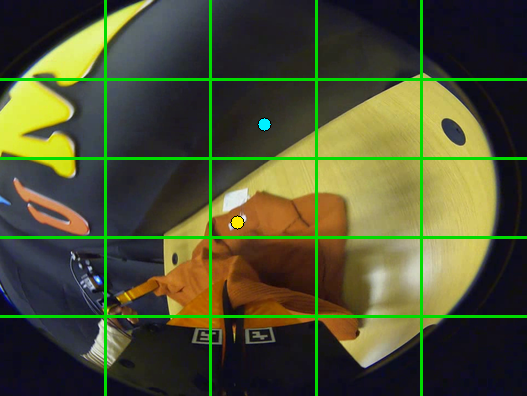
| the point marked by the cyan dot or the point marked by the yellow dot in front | the point marked by the cyan dot |
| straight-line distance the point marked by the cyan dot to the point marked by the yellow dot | 0.216 m |
